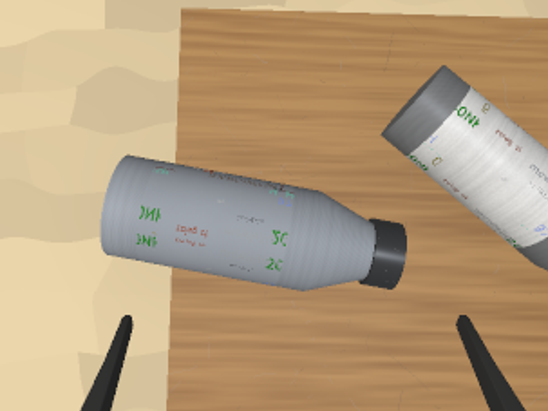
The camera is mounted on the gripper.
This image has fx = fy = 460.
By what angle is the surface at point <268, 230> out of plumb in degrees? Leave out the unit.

90

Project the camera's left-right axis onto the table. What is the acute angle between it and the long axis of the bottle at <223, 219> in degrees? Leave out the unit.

10

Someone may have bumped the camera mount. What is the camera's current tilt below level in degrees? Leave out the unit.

84

